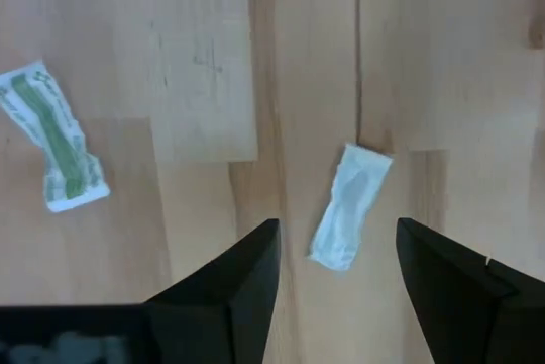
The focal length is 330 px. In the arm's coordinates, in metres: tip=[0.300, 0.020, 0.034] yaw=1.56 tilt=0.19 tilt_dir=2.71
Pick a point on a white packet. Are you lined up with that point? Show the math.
White packet: at (349, 205)
Where the gripper would land: (331, 204)
Offset right in the image: about 0.009 m
Offset up in the image: about -0.001 m
Image right, in the arm's axes = (cos(yaw), sin(yaw)) = (cos(1.56), sin(1.56)) = (0.011, 1.000)
Image up, in the arm's axes = (-sin(yaw), cos(yaw)) = (-1.000, 0.011)
Move = offset right * image right + offset up * image up = 0.009 * (0.011, 1.000) + (-0.001) * (-1.000, 0.011) = (0.001, 0.009) m
Goal = tip + move = (0.300, 0.020) + (0.001, 0.009) = (0.301, 0.029) m
Distance to move = sqrt(0.001^2 + 0.009^2) = 0.009 m
Lined up (within 0.02 m)? 0.009 < 0.02, so yes
